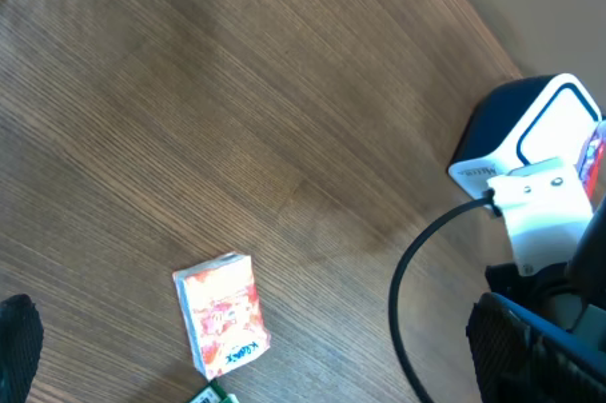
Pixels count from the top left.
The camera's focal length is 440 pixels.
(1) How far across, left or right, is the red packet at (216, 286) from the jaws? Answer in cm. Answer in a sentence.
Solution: Compared with the fingertips, the red packet at (216, 286) sits off to the side by 2.8 cm left.
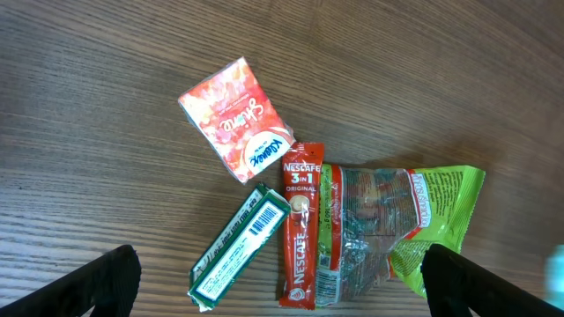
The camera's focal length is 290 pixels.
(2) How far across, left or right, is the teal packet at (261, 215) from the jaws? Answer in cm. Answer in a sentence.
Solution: Compared with the fingertips, the teal packet at (261, 215) sits off to the side by 1.6 cm left.
